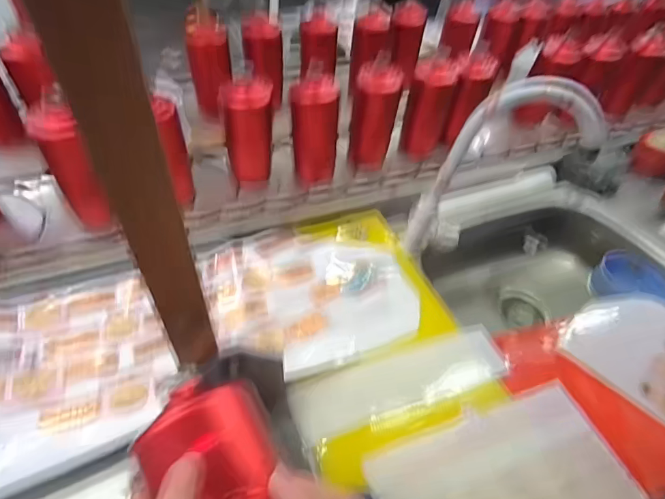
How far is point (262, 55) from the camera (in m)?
0.832
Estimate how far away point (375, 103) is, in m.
0.707
